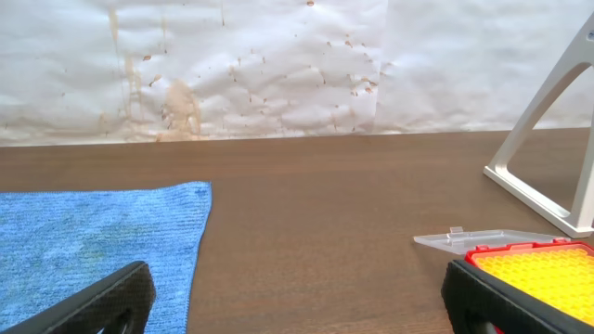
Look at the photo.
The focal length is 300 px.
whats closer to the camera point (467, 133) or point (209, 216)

point (209, 216)

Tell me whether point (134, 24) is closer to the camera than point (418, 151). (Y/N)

Y

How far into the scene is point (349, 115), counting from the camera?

around 633 mm

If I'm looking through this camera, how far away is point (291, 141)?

around 615 mm

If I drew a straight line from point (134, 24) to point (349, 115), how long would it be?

around 430 mm

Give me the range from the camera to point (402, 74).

around 611 mm

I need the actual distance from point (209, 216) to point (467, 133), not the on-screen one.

around 596 mm

